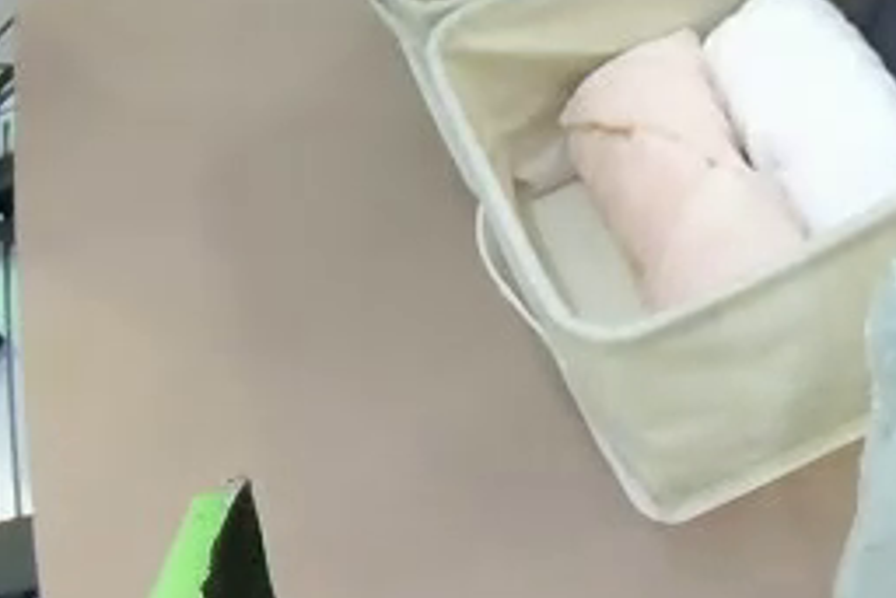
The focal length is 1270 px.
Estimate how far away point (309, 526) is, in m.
0.591
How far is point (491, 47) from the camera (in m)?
0.609
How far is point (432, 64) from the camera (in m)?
0.569
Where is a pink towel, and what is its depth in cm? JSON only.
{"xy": [698, 222], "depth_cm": 55.0}
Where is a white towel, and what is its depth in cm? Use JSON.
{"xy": [820, 117], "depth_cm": 57.4}
